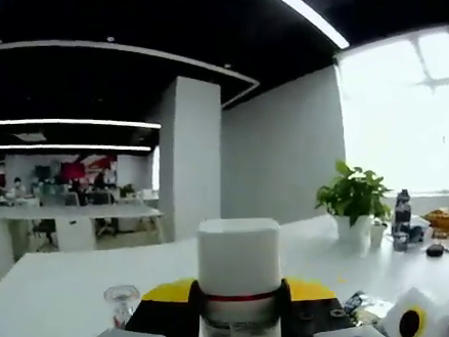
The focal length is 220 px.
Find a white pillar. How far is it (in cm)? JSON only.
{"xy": [189, 116], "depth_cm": 307.1}
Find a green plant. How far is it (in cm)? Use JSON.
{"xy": [353, 194], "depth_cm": 85.7}
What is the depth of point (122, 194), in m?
3.87
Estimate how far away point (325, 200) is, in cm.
98.1
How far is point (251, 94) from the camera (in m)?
3.61
